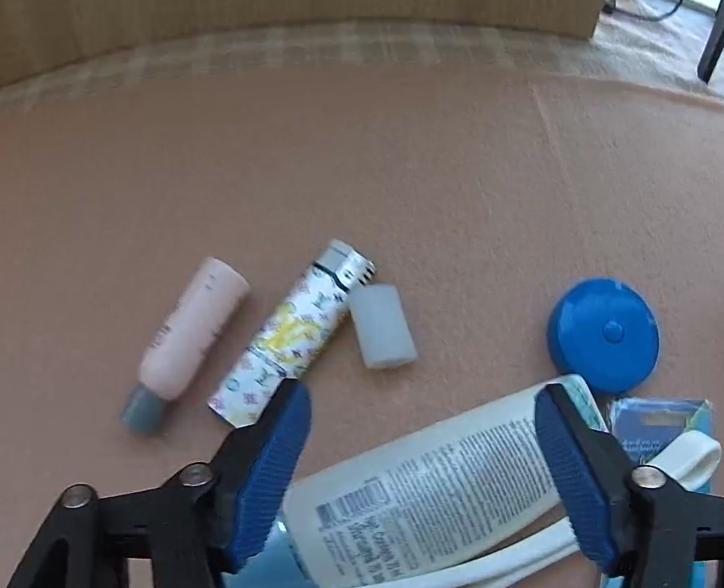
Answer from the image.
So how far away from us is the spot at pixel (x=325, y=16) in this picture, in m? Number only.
0.251

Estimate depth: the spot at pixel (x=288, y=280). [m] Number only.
0.179

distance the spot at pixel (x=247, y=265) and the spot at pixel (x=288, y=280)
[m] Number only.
0.020

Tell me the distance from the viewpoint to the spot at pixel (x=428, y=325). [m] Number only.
0.171

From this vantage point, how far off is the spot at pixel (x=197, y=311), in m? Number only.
0.155

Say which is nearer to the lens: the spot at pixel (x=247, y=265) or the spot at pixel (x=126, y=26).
spot at pixel (x=247, y=265)

